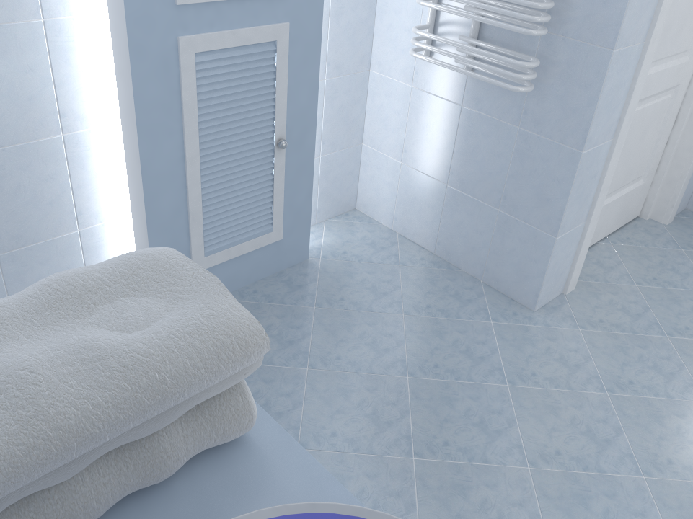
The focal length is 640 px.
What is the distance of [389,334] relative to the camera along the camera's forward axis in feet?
7.52

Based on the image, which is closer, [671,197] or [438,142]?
[438,142]

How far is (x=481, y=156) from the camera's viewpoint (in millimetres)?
2420

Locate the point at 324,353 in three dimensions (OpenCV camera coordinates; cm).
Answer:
(-8, 32, 218)

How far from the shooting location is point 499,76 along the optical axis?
7.20 feet

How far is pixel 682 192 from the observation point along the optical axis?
10.2 feet

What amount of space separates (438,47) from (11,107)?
1474mm

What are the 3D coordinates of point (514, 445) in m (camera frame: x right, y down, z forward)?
(0.50, 0.55, 1.91)

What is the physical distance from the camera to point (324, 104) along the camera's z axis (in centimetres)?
260

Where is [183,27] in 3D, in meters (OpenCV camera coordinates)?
(-0.46, -0.66, 1.80)

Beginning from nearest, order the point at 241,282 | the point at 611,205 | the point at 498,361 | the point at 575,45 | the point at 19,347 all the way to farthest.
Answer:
the point at 19,347, the point at 575,45, the point at 498,361, the point at 241,282, the point at 611,205

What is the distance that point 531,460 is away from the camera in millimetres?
1869

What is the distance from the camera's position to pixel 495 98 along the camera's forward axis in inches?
90.3

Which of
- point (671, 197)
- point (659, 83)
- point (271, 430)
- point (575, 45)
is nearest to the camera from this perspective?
point (271, 430)

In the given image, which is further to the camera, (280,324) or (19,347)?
(280,324)

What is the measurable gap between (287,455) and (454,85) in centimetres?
199

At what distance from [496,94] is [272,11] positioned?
0.84m

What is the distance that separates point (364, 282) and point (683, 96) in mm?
1690

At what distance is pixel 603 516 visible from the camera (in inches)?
68.1

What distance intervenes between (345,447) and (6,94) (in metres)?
1.37

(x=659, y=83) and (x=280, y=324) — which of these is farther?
(x=659, y=83)

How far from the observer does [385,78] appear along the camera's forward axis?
264 centimetres

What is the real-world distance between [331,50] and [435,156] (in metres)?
0.59
